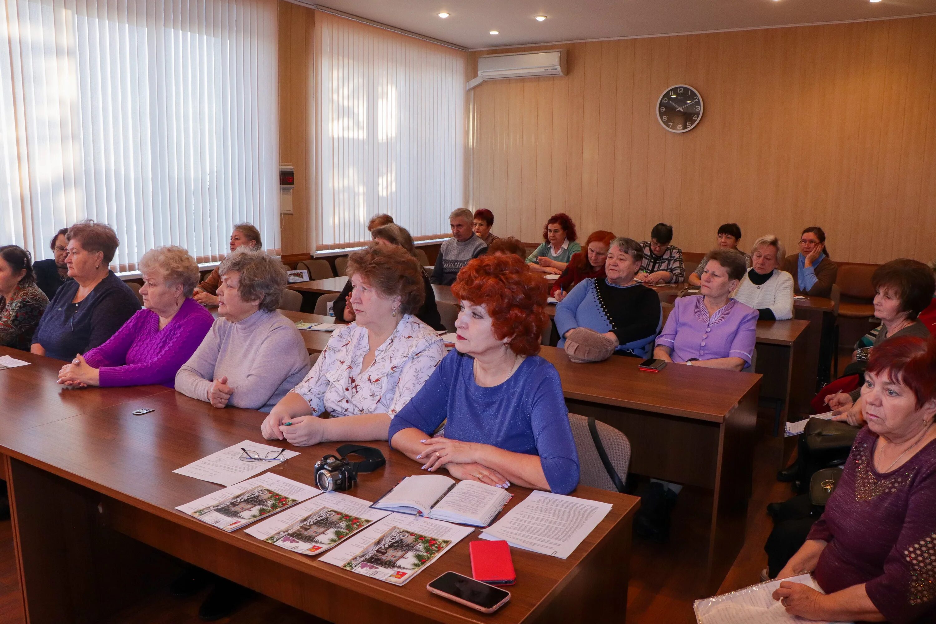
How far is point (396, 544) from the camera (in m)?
1.55
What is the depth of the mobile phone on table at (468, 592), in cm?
136.1
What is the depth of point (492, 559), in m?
1.47
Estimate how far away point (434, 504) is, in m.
1.75
